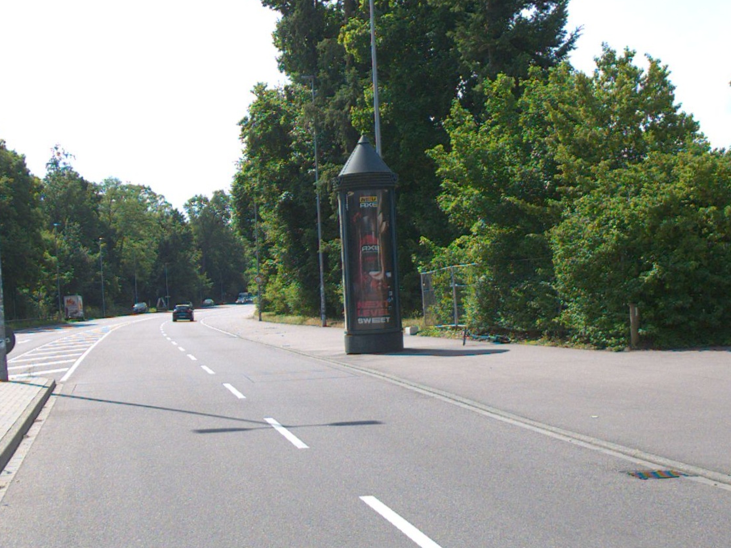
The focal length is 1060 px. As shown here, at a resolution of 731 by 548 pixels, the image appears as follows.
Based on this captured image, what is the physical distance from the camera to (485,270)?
29897 millimetres

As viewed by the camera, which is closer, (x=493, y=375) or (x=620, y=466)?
(x=620, y=466)

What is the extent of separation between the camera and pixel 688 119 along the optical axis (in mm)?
25273

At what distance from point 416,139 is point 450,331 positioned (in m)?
10.9

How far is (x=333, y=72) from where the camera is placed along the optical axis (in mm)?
54577

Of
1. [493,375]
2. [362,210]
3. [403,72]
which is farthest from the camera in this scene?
[403,72]

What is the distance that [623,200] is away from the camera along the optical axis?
22.9 meters

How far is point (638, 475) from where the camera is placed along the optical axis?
31.2 feet

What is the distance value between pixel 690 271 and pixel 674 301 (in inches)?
26.1

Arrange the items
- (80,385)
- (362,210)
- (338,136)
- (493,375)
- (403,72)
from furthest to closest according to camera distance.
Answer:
(338,136)
(403,72)
(362,210)
(80,385)
(493,375)

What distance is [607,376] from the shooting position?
56.7ft

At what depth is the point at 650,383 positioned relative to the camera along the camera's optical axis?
16193 millimetres

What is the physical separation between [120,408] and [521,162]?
1618 cm

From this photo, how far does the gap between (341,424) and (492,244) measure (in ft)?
51.5

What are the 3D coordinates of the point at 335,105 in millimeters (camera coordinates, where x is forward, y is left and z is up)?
(47032, 1346, 7130)

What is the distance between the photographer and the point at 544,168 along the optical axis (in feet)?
91.0

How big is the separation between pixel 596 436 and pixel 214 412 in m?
5.96

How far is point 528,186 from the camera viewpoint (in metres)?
27.6

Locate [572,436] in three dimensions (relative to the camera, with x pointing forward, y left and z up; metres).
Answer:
(12.12, -2.36, -1.76)

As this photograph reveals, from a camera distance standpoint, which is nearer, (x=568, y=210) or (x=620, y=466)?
(x=620, y=466)

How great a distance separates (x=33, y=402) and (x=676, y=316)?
12685mm

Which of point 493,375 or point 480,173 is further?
point 480,173

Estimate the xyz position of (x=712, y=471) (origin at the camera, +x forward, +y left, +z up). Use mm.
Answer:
(9381, -3059, -1660)
